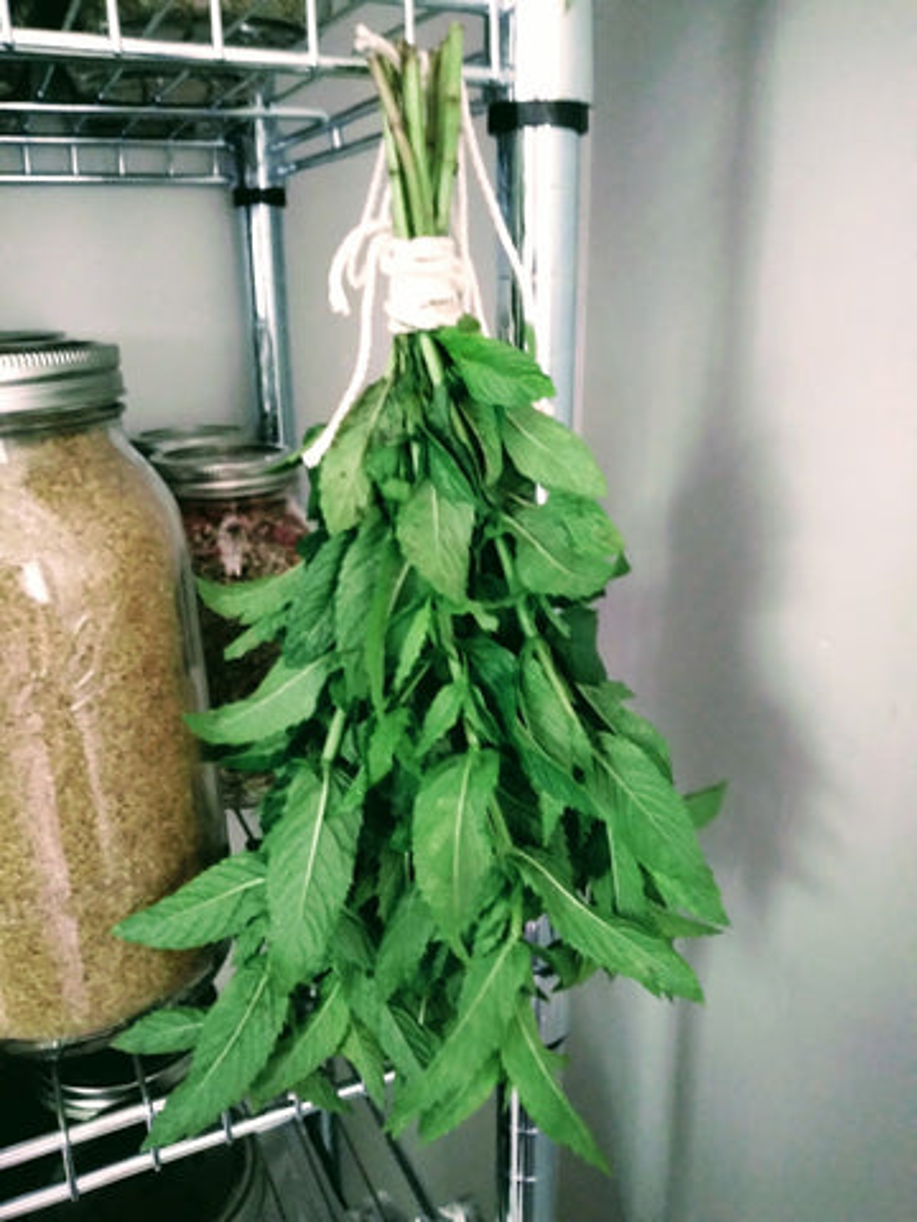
[request] Of the two, the jar lid at (225, 469) and the mint leaf at (309, 874), which is closest to the camera?
1: the jar lid
2: the mint leaf
[reply] 2
[request] Does the vertical metal pole at (266, 281) fit in 3.5cm of space side to side?
1: Yes
2: No
[reply] 1
[request] Width across the mint leaf at (309, 874), please.
1: 5.4cm
2: 2.9cm
[reply] 2
[request] Quick check: the hanging herb bundle at (431, 747) wider than 30cm?
1: Yes
2: No
[reply] 2
[request] Going by actual dimensions, which is the bigger object here, the mint leaf at (309, 874) or the glass jar at (235, 548)?
1: the glass jar
2: the mint leaf
[reply] 1
[request] What is the true length of the hanging herb bundle at (431, 747), not its size in pixels?
1: 18.3cm
2: 39.4cm
3: 8.5cm
[reply] 2
